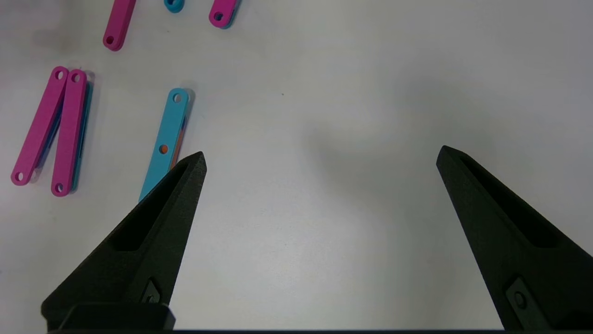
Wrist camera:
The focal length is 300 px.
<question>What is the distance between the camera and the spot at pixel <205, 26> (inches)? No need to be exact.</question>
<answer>The camera is 12 inches from the spot at pixel <205, 26>.</answer>
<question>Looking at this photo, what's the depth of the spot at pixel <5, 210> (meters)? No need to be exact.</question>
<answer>I'd estimate 0.32 meters.</answer>
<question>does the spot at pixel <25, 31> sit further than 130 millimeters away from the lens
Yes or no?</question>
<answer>yes</answer>
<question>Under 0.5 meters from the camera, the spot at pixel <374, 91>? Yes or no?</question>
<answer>yes</answer>
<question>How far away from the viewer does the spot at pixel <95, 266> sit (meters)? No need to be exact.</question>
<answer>Depth: 0.07 meters.</answer>
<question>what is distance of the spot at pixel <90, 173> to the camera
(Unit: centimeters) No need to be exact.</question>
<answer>Approximately 31 centimeters.</answer>
